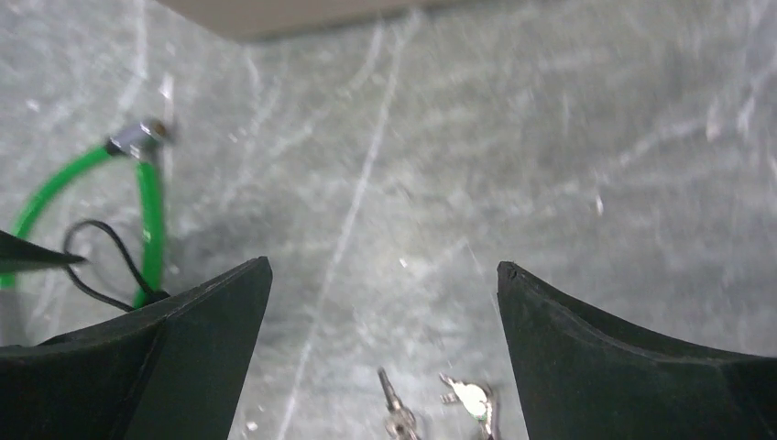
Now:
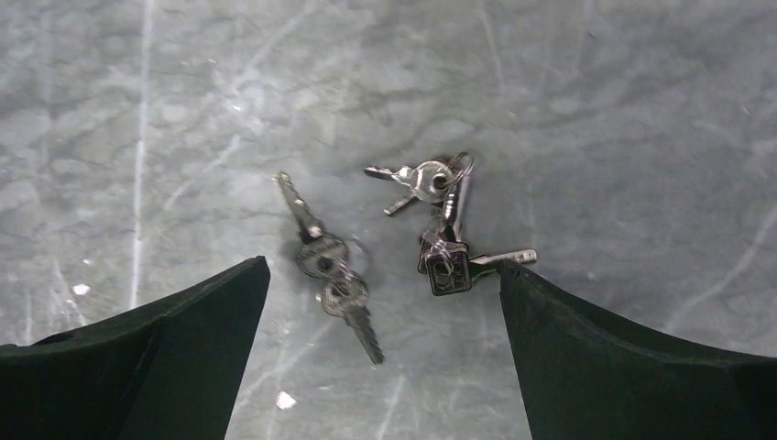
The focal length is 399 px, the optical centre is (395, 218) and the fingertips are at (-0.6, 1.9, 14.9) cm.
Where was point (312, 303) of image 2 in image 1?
out of view
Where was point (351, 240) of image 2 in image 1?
[417, 414]
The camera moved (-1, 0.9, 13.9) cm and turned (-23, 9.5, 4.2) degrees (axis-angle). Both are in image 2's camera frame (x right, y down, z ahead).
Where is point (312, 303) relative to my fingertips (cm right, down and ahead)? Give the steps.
Match in image 1: out of view, so can't triangulate
Estimated depth ≈ 16.7 cm
Right of the camera = (x − centre x) × depth / focal length = (312 − 395) × 16.7 / 399 = -3.5 cm
Down from the camera = (y − centre y) × depth / focal length = (303 − 218) × 16.7 / 399 = 3.6 cm
From the fingertips = (right, down, depth) − fingertips = (-3.5, 3.6, 16.7) − (-0.6, 1.9, 14.9) = (-2.9, 1.7, 1.8) cm
Between the fingers? no
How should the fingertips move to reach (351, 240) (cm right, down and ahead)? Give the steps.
Match in image 1: (417, 414)
Lens distortion: small
Corrected for the turn = (417, 414) rotated by (23, -9.5, -4.2) degrees = (358, 241)
Disparity in x = 358 − 351 = 7 px, too small to triangulate
Estimated depth ≈ 15.7 cm
Right of the camera = (x − centre x) × depth / focal length = (351 − 395) × 15.7 / 399 = -1.7 cm
Down from the camera = (y − centre y) × depth / focal length = (240 − 218) × 15.7 / 399 = 0.9 cm
From the fingertips = (right, down, depth) − fingertips = (-1.7, 0.9, 15.7) − (-0.6, 1.9, 14.9) = (-1.1, -1.0, 0.8) cm
Between the fingers? maybe
